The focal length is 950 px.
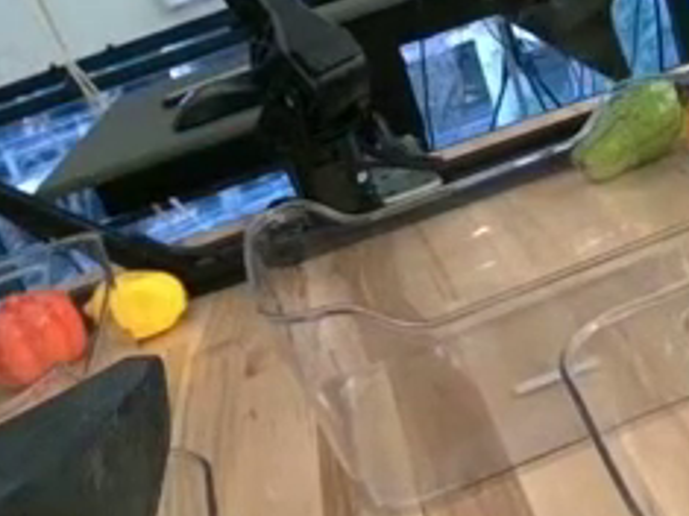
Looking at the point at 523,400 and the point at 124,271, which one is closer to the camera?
the point at 523,400

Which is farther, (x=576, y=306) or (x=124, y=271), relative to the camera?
(x=124, y=271)

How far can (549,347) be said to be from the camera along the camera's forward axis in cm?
43.8

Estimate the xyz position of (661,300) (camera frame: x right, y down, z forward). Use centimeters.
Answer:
(14.4, 1.9, 42.0)

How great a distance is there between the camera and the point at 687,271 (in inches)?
17.20

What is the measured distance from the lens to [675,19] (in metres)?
2.717

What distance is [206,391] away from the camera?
60.9 centimetres

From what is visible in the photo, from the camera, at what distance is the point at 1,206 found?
0.759 m

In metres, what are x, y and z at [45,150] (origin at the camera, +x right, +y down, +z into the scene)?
(-1.096, -0.397, 3.612)

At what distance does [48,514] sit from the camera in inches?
3.16

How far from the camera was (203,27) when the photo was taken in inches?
136.58

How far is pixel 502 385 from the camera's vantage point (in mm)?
440

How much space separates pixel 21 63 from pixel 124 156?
2593 mm

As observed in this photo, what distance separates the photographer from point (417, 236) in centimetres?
74.5

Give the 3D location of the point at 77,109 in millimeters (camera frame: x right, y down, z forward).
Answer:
(-968, -544, 3567)

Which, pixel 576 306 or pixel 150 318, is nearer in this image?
pixel 576 306

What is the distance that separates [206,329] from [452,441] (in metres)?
0.304

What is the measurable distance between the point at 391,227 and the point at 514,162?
0.120 m

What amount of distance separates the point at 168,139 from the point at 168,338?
477 mm

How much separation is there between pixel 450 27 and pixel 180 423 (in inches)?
26.17

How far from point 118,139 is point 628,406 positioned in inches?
37.74
